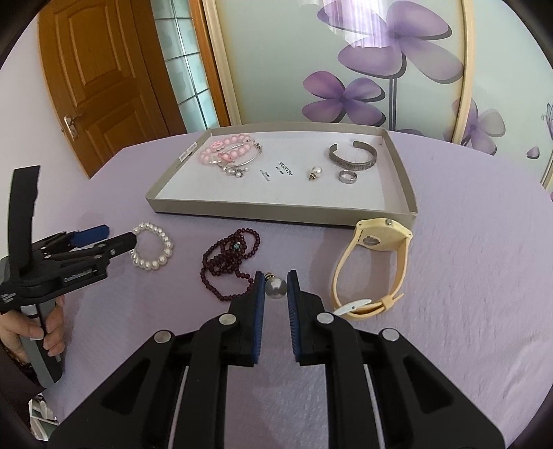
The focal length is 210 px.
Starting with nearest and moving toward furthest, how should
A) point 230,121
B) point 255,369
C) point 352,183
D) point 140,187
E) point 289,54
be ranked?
point 255,369 < point 352,183 < point 140,187 < point 289,54 < point 230,121

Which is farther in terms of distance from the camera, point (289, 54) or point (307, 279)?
point (289, 54)

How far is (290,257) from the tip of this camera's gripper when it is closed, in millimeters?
51

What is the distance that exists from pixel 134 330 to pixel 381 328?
0.671 feet

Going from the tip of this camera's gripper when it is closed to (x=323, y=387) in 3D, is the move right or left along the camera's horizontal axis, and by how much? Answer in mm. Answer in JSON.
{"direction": "right", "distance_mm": 30}

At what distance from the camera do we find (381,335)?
67mm

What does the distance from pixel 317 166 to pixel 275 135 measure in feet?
0.40

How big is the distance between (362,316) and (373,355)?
58 millimetres

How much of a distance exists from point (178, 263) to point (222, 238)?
0.05m

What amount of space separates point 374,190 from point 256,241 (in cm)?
14.2

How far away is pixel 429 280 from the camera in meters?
0.14

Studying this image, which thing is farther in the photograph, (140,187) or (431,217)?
(140,187)

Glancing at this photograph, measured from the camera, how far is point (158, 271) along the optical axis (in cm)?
18.5

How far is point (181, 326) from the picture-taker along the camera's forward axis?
14.6 cm

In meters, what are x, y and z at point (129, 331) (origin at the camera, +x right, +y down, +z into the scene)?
(-0.134, 0.098, 0.142)

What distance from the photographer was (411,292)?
0.14 meters

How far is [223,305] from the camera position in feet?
0.51

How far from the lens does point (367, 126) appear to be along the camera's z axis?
28.2cm

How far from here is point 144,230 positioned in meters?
0.23

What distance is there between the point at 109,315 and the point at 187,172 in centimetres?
22.2

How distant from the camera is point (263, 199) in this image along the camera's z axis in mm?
232

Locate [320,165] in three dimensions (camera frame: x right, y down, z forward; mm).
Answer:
(58, -76, 263)

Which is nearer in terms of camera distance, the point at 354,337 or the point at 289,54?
the point at 354,337

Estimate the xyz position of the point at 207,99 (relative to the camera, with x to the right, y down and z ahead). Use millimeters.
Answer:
(-828, -1511, 2161)

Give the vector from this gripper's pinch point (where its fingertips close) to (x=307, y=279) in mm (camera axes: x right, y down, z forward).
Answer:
(24, 7, 34)

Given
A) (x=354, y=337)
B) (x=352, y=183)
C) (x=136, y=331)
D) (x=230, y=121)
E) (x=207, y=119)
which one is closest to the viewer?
(x=354, y=337)

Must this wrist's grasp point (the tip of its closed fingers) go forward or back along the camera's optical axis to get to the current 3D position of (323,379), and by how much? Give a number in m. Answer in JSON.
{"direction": "back", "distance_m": 0.020}
